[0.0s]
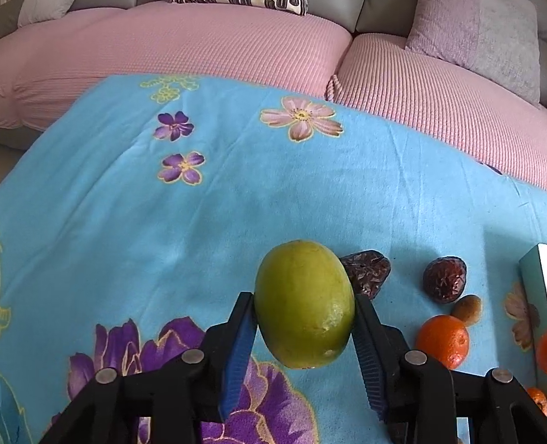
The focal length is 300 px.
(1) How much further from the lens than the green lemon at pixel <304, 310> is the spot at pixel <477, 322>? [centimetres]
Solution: ~8.6 cm
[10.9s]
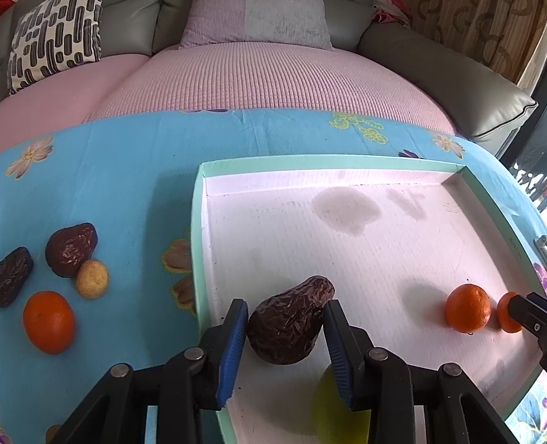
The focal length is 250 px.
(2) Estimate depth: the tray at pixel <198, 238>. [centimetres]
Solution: ~13.1 cm
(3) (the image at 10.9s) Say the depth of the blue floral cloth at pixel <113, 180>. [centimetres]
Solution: ~18.9 cm
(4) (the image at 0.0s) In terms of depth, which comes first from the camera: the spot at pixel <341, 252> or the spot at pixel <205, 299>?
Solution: The spot at pixel <205, 299>
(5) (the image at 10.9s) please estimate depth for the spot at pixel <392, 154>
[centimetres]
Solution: ~25.9 cm
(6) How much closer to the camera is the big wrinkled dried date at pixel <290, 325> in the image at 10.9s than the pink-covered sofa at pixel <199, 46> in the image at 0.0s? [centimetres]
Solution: 31.8 cm
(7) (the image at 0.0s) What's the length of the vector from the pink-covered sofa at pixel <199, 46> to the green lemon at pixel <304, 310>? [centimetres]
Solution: ~47.7 cm
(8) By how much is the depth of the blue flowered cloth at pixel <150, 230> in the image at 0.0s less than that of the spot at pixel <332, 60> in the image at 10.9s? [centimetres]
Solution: 27.1 cm
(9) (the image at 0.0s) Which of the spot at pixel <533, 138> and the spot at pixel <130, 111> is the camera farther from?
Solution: The spot at pixel <533, 138>
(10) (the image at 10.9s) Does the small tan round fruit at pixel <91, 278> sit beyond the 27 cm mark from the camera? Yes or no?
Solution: No
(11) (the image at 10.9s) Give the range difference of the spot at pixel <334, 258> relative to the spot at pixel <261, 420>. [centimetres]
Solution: ~6.6 cm
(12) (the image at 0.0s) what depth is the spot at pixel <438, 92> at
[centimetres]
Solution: ~41.0 cm
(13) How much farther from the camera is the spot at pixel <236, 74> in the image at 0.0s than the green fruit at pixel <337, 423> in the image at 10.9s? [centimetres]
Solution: 31.0 cm
